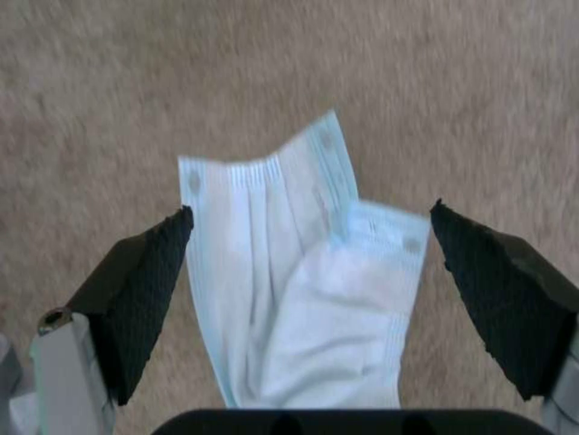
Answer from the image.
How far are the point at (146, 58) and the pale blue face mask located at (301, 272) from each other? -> about 12.6 centimeters
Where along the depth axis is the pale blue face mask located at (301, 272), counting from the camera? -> about 15.7 centimeters
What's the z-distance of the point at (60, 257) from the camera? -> about 16.0 centimeters
